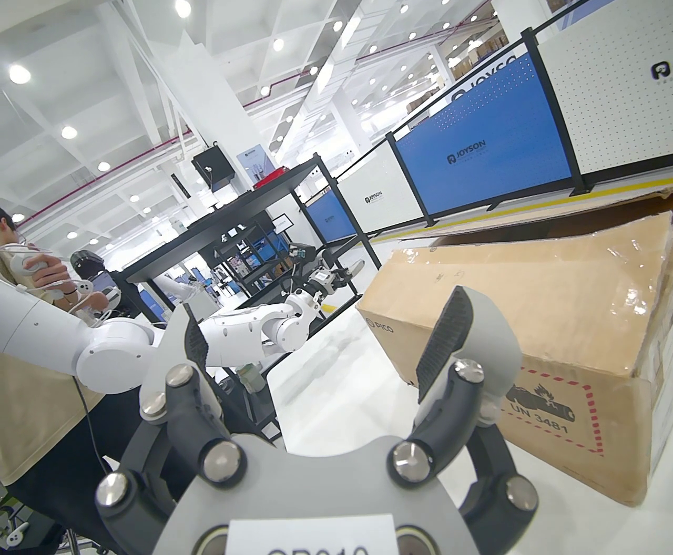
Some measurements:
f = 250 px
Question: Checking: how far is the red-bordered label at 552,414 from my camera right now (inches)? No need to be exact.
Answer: I'd say 7 in.

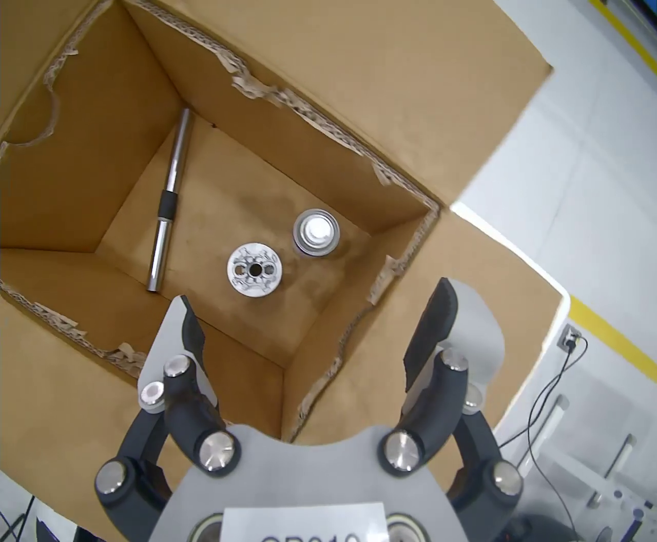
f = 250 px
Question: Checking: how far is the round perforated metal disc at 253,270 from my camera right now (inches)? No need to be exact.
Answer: I'd say 11 in.

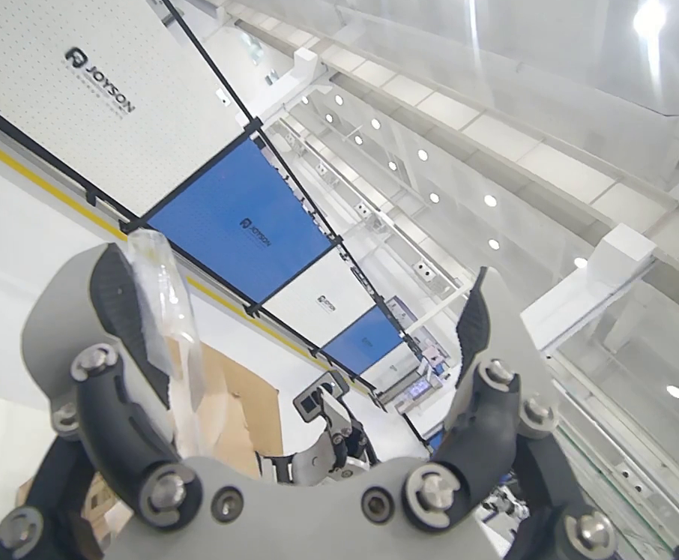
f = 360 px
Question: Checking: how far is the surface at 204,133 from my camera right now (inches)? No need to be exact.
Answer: I'd say 83 in.

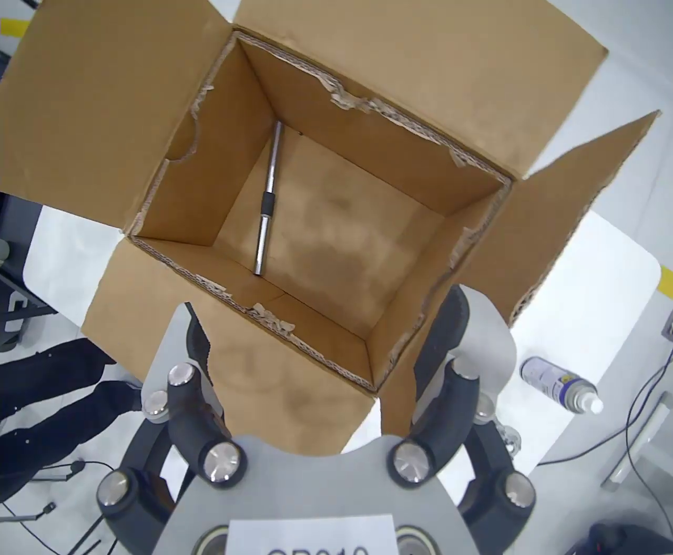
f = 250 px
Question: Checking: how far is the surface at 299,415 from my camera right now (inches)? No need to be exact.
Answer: I'd say 10 in.

